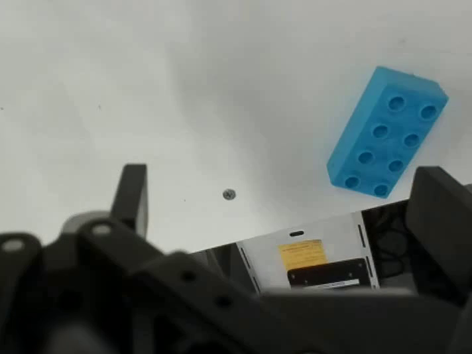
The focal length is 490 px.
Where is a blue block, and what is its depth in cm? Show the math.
Position in the image: (402, 103)
Edge pixels: (356, 191), (416, 76)
Span in pixels = sqrt((416 - 356)**2 + (191 - 76)**2) = 130 px
Real span ~ 6.5 cm
Depth = focal length * real span / span in pixels = 490 * 6.5 / 130 = 24.5 cm
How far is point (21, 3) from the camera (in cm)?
24.6
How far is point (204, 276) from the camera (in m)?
0.091
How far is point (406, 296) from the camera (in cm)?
9.6
